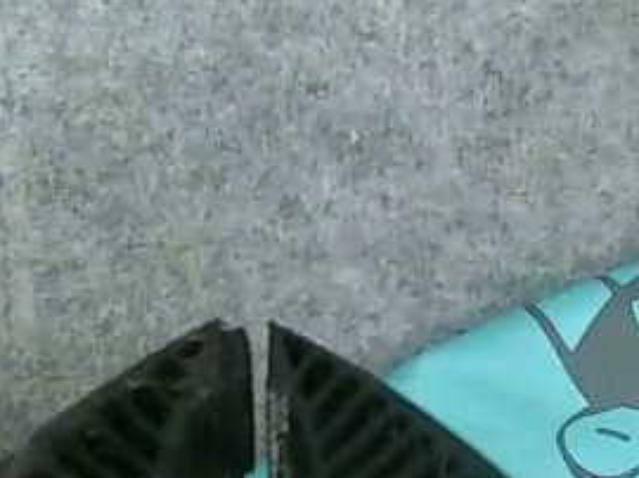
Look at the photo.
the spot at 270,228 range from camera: 0.249 m
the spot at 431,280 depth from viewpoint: 0.257 m
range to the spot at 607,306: 0.244 m
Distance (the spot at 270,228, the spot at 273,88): 0.032 m
